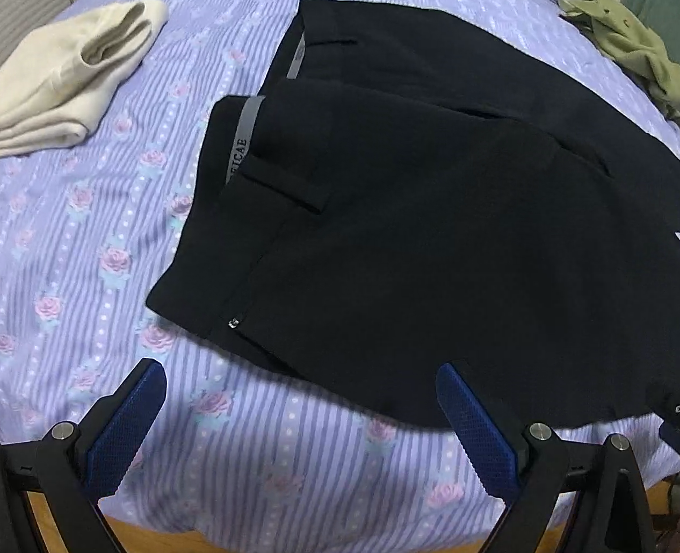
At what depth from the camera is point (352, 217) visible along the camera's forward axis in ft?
0.561

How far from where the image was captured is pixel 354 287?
16.0cm

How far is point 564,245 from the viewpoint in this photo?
0.613ft

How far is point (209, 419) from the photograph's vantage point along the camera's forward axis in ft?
0.526

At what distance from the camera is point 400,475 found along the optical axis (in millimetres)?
162

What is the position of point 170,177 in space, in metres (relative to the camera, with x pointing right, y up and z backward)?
(-0.118, 0.070, -0.203)

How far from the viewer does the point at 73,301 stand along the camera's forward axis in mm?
164

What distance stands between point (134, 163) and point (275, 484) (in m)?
0.241

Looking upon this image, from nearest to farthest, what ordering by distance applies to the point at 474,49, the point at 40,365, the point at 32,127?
the point at 40,365 → the point at 32,127 → the point at 474,49

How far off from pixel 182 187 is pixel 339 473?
0.674 ft

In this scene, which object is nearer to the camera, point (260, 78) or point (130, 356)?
point (130, 356)

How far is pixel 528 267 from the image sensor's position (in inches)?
7.08

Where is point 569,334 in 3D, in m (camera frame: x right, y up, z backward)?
(0.153, -0.038, -0.178)

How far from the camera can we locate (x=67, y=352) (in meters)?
0.153

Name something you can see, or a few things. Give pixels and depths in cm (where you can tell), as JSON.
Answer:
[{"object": "olive garment", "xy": [637, 48]}, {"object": "bed", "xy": [36, 279], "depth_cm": 16.2}, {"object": "folded cream garment", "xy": [53, 85], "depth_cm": 17.9}]

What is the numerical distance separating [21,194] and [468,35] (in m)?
0.509

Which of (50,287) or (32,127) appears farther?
(32,127)

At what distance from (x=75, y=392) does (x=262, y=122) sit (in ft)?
0.647
